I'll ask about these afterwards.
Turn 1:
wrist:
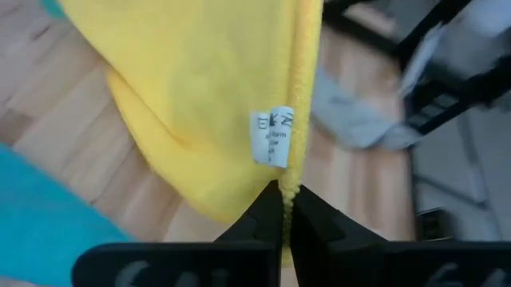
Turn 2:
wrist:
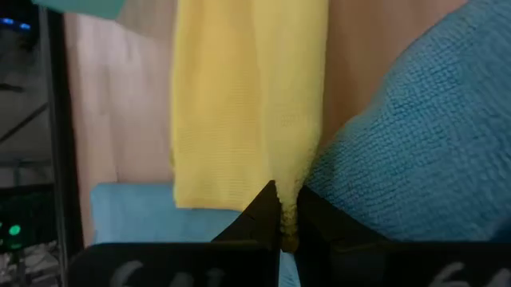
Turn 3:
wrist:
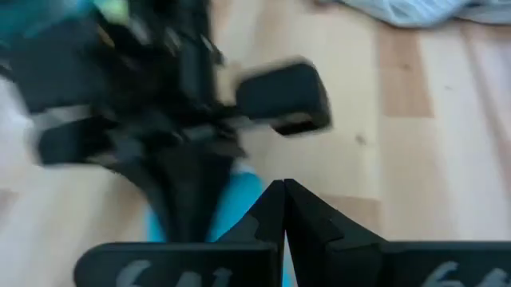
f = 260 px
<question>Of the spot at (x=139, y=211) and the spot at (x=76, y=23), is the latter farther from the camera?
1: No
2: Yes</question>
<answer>1: No</answer>
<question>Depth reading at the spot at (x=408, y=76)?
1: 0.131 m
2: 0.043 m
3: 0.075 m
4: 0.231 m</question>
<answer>4: 0.231 m</answer>
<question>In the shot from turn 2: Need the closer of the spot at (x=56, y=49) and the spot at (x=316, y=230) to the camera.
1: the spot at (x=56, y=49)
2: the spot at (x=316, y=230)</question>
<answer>2: the spot at (x=316, y=230)</answer>
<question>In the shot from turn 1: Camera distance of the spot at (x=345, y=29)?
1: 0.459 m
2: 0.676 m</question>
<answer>2: 0.676 m</answer>
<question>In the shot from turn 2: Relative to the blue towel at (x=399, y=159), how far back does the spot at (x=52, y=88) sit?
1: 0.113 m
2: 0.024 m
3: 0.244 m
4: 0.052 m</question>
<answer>3: 0.244 m</answer>
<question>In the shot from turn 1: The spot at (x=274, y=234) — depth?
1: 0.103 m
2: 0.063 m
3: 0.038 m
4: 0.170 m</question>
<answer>2: 0.063 m</answer>
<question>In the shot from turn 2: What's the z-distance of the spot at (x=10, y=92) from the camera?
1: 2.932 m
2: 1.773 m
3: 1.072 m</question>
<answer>1: 2.932 m</answer>
